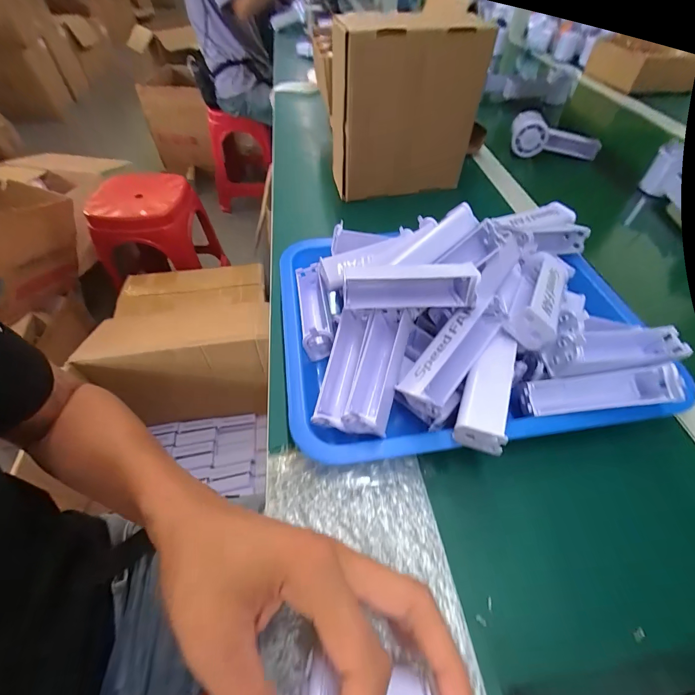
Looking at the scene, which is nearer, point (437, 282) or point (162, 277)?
point (437, 282)

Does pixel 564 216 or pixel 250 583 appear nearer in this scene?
pixel 250 583

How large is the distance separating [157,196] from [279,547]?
124.5 cm

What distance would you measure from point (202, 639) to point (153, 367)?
0.741 meters

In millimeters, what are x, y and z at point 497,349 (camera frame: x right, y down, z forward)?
(115, 2, 271)

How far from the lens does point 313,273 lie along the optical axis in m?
0.374

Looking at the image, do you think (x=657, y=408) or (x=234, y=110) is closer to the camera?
(x=657, y=408)

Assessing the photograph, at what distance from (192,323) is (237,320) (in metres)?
0.106

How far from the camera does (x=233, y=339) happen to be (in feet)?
2.504

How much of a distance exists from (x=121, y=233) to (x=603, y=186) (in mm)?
1585

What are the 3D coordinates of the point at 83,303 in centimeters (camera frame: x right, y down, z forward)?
(-86.4, -14.3, 114.7)

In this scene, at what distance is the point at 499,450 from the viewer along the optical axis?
24.0 centimetres

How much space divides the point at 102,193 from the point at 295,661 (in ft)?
4.552

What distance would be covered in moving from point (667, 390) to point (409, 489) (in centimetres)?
19.8

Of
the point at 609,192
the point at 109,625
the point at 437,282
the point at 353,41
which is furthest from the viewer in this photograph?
the point at 609,192

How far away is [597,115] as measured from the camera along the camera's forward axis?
1038mm

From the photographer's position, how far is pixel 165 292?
3.163 ft

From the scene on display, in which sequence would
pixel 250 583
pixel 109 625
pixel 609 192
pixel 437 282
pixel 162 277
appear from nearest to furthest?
pixel 250 583 → pixel 437 282 → pixel 109 625 → pixel 162 277 → pixel 609 192

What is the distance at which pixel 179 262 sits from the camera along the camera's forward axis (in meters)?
1.162

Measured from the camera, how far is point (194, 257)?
1140mm

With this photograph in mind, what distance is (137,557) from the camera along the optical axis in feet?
1.205

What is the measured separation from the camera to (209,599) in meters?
0.157

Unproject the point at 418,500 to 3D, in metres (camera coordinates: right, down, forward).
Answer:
(0.051, 0.111, 0.254)
